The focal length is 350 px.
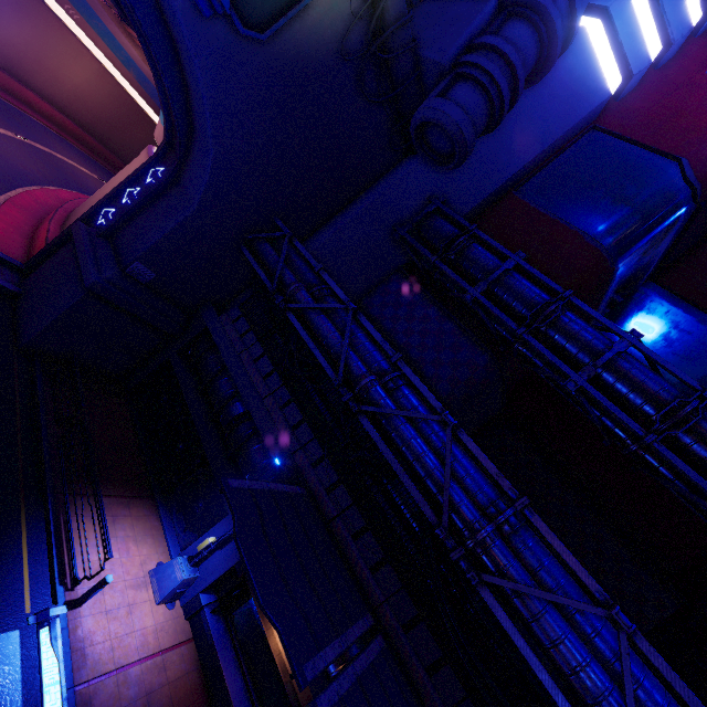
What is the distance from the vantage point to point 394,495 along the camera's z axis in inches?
468

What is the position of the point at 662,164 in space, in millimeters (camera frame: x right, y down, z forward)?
(14248, -8742, 16312)

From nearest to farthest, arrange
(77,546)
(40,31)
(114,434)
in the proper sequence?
(77,546) → (114,434) → (40,31)

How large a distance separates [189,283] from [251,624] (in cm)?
1324

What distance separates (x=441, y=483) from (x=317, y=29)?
14.8m

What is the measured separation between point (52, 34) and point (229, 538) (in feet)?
142

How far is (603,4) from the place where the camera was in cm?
1667

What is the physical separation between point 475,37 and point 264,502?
17640 mm

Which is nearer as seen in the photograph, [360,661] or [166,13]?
[360,661]

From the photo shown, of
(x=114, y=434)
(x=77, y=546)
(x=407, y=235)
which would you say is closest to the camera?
(x=77, y=546)

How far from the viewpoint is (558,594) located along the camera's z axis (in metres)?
7.40

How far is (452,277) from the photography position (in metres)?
15.2

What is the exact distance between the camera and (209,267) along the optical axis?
1572 centimetres

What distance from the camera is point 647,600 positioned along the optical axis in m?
15.8

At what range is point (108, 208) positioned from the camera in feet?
52.4

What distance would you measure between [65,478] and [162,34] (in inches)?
584

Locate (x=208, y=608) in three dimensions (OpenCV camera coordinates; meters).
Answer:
(-4.73, 8.28, 11.50)

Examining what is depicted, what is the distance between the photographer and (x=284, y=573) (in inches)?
292

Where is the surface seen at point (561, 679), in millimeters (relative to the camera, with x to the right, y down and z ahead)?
(4526, 7095, 7684)

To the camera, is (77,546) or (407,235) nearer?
(77,546)

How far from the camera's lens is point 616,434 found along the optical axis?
1199 centimetres

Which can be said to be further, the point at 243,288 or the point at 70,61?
the point at 70,61

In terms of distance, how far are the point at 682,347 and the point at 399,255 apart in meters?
17.0
